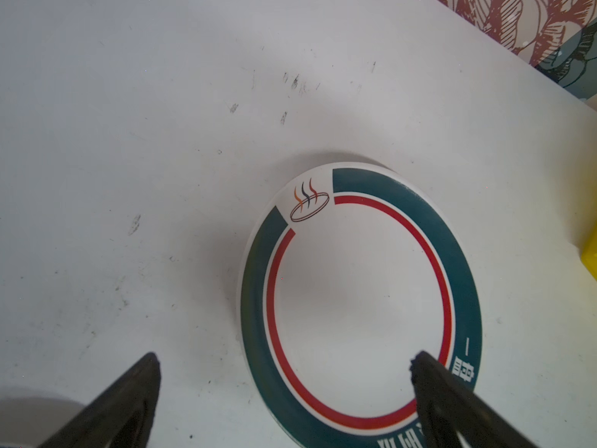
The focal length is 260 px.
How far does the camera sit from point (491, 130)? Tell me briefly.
The picture puts point (491, 130) at a depth of 29 centimeters.
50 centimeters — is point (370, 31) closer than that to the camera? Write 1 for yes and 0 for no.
1
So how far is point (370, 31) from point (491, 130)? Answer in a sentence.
Measured in 3D, the distance from point (370, 31) to point (491, 130) is 16 centimeters.
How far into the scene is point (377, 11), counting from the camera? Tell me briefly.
The picture puts point (377, 11) at a depth of 28 centimeters.
